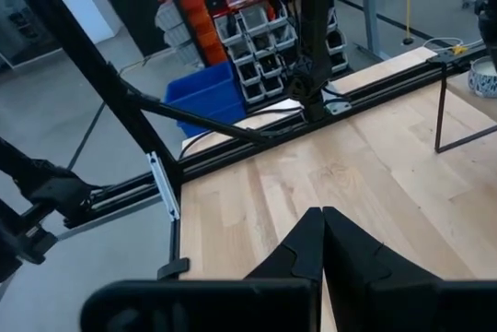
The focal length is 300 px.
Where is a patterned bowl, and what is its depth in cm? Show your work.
Location: (485, 86)
Endpoints: (476, 60), (489, 97)
Span in pixels = sqrt((489 - 476)^2 + (97 - 60)^2) = 39 px
Physical span: about 5.4 cm
Distance from the camera = focal length * physical span / span in pixels = 300 * 5.4 / 39 = 41.5 cm
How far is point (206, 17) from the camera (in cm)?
233.9
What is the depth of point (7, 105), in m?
4.669
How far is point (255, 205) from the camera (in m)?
0.587
